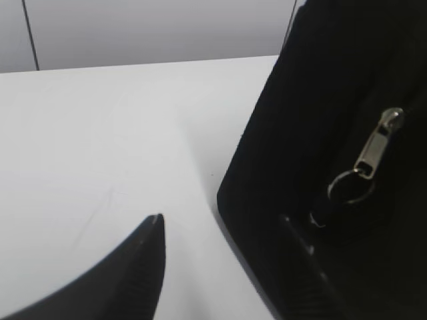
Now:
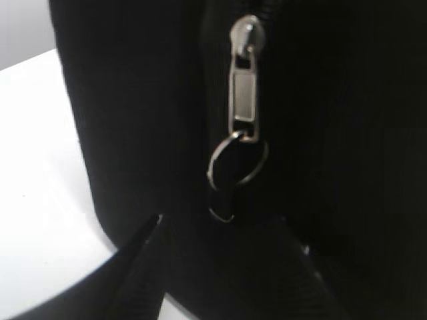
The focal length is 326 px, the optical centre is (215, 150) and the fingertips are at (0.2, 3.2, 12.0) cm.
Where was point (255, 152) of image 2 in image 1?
[364, 186]
